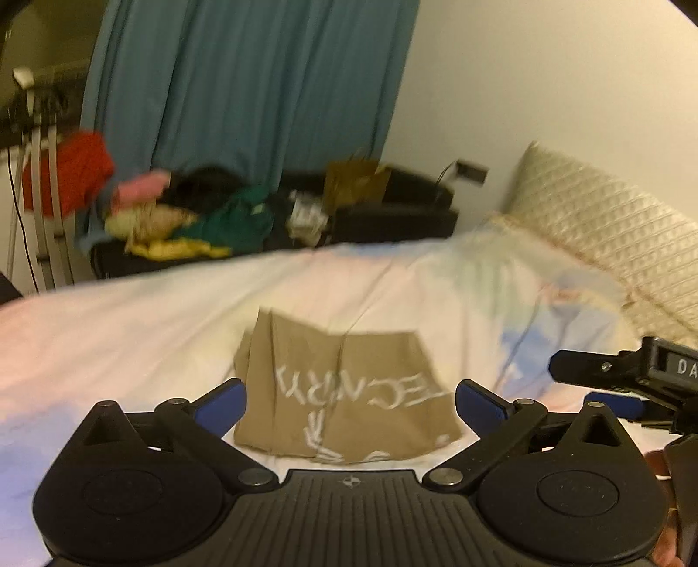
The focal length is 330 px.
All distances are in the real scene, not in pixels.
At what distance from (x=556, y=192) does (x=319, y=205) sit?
1.06 m

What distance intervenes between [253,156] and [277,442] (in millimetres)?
1442

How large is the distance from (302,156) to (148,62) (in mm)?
933

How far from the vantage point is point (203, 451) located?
0.07 metres

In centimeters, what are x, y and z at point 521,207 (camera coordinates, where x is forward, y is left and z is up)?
(113.0, -68.0, 38.9)

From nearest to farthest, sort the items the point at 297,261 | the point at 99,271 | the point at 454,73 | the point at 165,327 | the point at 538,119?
the point at 165,327 → the point at 297,261 → the point at 99,271 → the point at 538,119 → the point at 454,73

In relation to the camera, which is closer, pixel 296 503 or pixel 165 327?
pixel 296 503

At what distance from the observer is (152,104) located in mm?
935

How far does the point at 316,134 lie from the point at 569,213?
126.2cm

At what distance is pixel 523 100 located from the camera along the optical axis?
1083 millimetres

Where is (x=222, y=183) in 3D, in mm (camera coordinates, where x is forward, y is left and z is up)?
(1140, 508, 476)

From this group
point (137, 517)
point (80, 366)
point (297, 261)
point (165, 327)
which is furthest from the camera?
point (297, 261)

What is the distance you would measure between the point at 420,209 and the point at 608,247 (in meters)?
0.78

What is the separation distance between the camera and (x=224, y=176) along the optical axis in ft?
3.90

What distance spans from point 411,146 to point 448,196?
0.42 meters

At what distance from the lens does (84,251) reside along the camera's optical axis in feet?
2.94

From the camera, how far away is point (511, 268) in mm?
746

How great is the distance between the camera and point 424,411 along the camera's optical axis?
331 mm

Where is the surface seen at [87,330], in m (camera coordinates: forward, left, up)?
(0.338, 0.366, -0.035)

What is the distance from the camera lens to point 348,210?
108.2cm

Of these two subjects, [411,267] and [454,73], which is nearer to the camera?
[411,267]

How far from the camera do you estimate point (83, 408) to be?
0.24 metres
